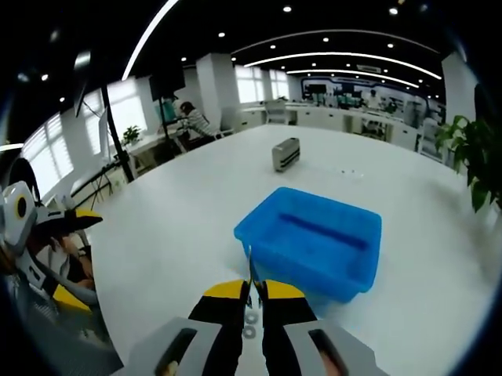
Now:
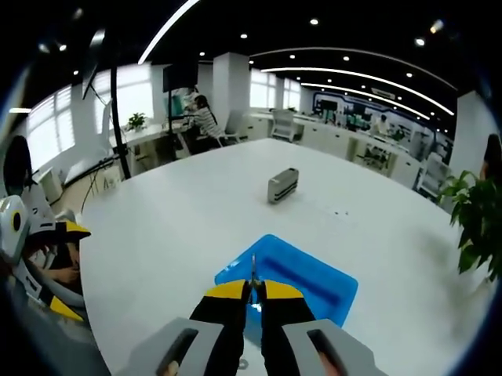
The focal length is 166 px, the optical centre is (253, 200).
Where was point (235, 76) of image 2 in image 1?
[220, 75]
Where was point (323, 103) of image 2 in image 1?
[312, 88]
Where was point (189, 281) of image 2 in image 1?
[205, 250]
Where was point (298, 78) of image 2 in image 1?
[283, 67]
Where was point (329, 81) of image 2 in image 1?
[314, 65]
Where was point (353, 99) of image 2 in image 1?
[340, 79]
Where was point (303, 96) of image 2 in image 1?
[290, 84]
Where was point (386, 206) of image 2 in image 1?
[390, 163]
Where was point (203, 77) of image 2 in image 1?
[189, 81]
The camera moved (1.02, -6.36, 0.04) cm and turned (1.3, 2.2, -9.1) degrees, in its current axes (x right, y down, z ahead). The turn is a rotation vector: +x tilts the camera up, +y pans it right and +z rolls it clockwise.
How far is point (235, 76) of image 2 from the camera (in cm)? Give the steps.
Match in image 1: (220, 75)
Lens distortion: too large to triangulate
Depth by eye ≈ 315.6 cm
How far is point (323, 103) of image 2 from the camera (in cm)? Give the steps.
Match in image 1: (312, 88)
Lens distortion: too large to triangulate
Depth by eye ≈ 433.1 cm
